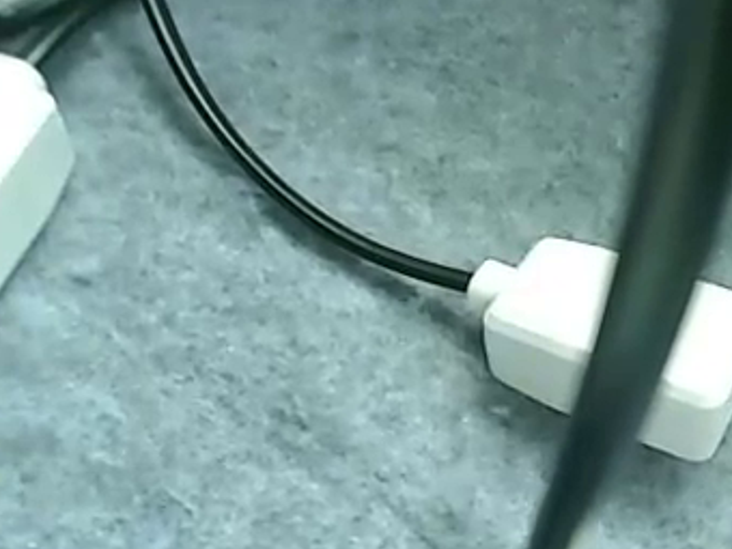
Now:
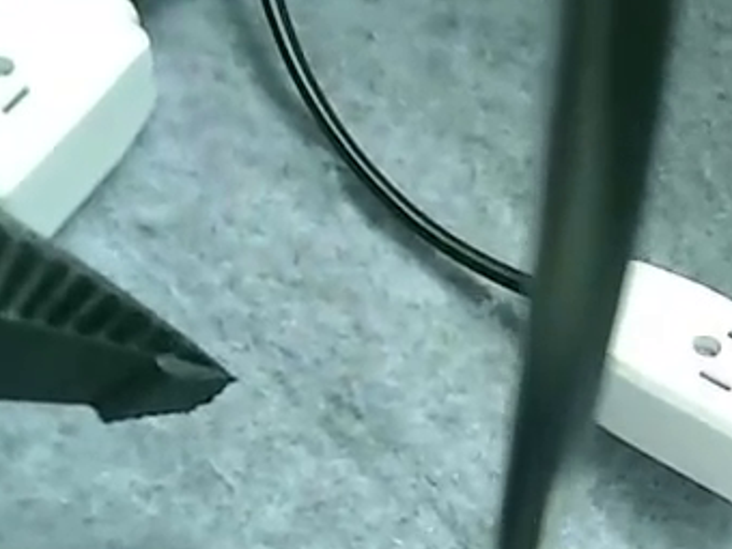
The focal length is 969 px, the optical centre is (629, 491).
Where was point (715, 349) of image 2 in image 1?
moved
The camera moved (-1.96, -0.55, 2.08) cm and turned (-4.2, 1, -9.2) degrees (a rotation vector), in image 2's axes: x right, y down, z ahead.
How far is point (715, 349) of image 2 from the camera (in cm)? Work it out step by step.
Match in image 1: it moved, so can't triangulate
Estimated depth ≈ 18.6 cm
